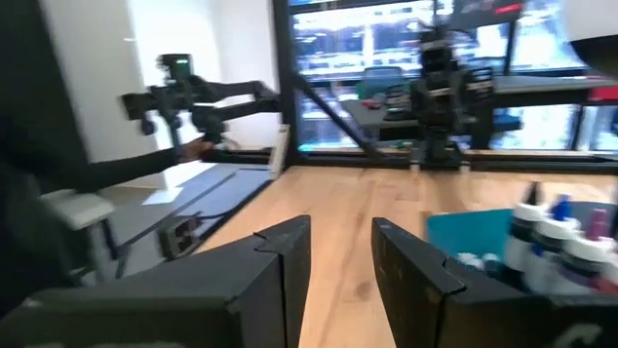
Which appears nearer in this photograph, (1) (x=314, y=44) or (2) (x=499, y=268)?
(2) (x=499, y=268)

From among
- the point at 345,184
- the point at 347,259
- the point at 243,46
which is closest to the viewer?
the point at 347,259

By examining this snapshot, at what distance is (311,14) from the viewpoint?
10.887 ft

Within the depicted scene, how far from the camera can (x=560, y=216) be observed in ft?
0.92

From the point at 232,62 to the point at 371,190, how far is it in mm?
3111

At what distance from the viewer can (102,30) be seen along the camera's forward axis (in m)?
2.51

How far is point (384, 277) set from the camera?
0.09 metres

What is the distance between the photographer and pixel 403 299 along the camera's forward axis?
0.08 metres

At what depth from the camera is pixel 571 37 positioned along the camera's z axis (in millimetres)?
351

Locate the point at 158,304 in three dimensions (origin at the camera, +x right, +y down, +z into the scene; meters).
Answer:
(-0.017, 0.015, 0.036)

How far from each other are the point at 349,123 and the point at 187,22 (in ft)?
9.30

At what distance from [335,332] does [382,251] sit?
24.3 cm

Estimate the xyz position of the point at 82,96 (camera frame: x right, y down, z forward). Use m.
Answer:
(-1.925, -0.654, 2.716)

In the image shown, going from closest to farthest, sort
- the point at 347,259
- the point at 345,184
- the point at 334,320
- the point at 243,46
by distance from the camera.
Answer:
1. the point at 334,320
2. the point at 347,259
3. the point at 345,184
4. the point at 243,46

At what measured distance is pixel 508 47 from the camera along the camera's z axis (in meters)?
1.38

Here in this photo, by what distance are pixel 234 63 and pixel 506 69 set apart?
2645mm

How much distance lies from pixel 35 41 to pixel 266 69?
2296mm

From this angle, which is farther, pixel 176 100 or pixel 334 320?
pixel 176 100

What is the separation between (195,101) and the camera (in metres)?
0.81

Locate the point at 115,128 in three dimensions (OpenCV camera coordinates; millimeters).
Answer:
(-1682, -398, 2778)

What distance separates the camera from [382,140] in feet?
3.18

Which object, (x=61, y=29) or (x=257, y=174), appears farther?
(x=61, y=29)

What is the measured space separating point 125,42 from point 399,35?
2504 millimetres
